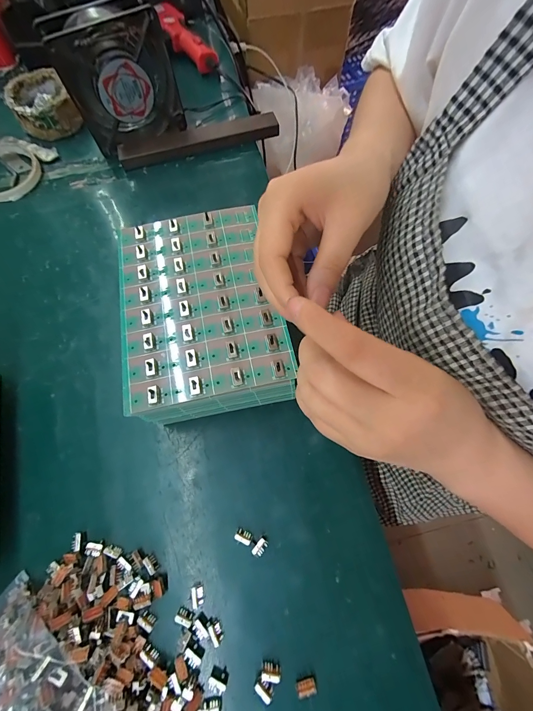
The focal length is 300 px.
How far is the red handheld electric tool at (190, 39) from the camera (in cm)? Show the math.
Edges: (155, 5), (212, 72)
Actual size across the line of sight ≈ 13.3 cm
Apparent size = √((212 − 155)² + (72 − 5)²) = 88 px
Depth = focal length × actual size ÷ apparent size = 300 × 13.3 ÷ 88 = 45.3 cm
